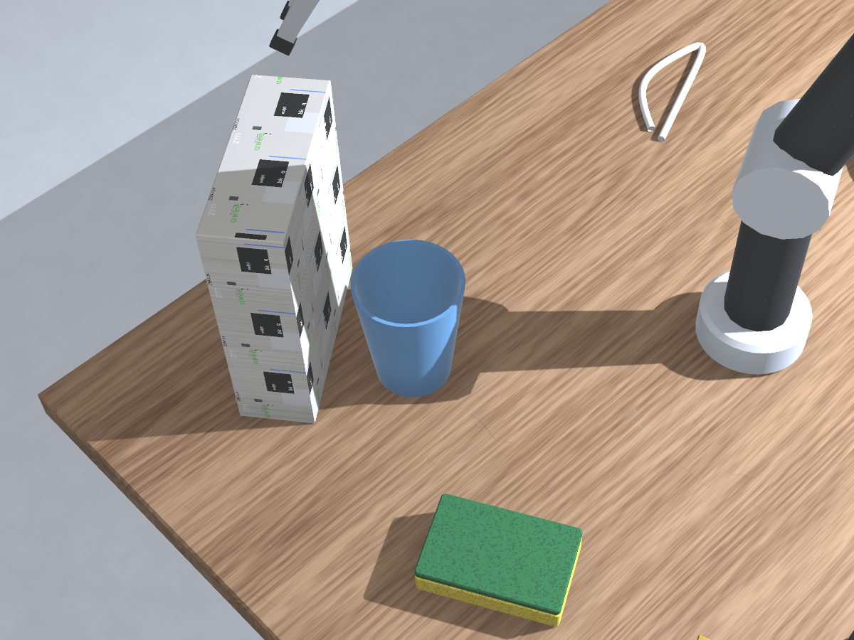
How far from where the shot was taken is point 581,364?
1.05m

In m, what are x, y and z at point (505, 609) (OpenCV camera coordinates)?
(0.054, 0.200, 0.915)

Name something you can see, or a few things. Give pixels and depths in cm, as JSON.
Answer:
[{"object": "box", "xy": [278, 247], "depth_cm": 86.8}, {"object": "sponge", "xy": [499, 559], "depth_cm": 92.0}]

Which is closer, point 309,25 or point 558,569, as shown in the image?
point 558,569

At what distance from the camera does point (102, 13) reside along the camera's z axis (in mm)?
2578

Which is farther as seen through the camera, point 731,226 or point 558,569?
point 731,226

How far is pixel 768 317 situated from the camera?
1.01m

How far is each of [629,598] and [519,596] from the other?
81 millimetres

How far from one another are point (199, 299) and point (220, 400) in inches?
4.23

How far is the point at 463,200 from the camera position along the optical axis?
117.0 cm

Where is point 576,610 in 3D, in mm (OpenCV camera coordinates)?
(103, 201, 921)

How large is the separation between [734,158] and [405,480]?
442 millimetres

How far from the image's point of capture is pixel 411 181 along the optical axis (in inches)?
46.74

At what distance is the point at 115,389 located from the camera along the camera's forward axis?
3.456 ft

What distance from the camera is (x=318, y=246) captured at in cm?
97.6

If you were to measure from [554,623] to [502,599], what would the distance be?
0.04 meters

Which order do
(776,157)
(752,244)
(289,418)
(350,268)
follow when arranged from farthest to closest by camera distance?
1. (350,268)
2. (289,418)
3. (752,244)
4. (776,157)

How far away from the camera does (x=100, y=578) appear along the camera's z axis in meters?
1.81
